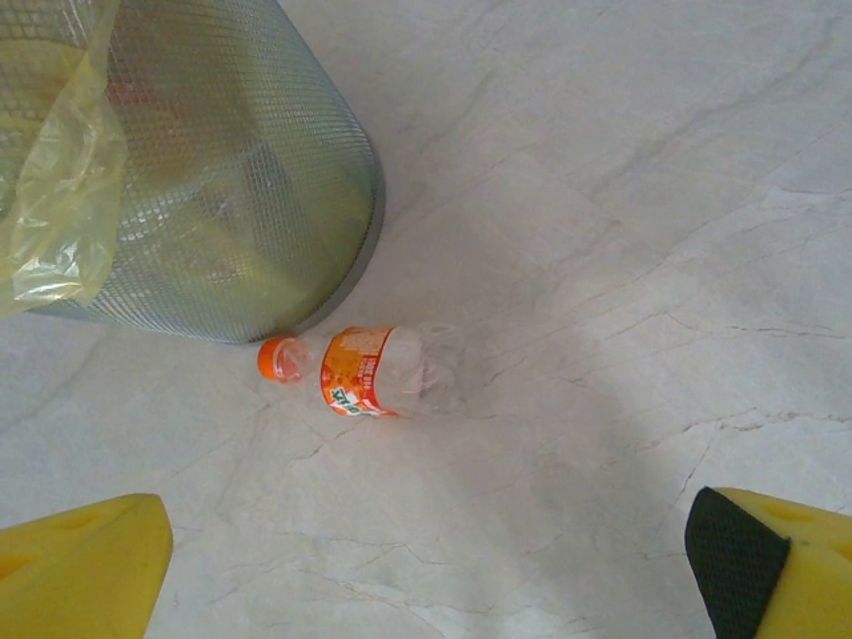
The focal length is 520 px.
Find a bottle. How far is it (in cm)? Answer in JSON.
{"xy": [401, 372], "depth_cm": 29.6}
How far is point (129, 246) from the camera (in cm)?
22.2
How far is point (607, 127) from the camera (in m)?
0.346
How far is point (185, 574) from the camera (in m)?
0.386
